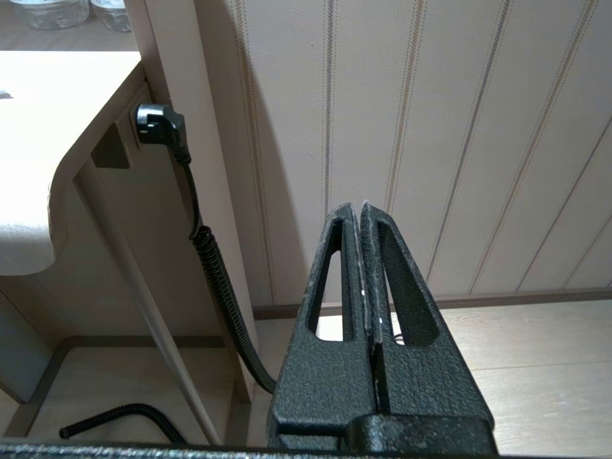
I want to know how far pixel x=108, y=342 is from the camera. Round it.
109 centimetres
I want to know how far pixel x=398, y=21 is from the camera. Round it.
56 centimetres
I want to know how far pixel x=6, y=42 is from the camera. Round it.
39 centimetres
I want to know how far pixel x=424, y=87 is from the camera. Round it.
63 centimetres
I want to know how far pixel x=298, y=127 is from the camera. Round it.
68 centimetres
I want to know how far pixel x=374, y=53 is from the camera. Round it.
59 centimetres
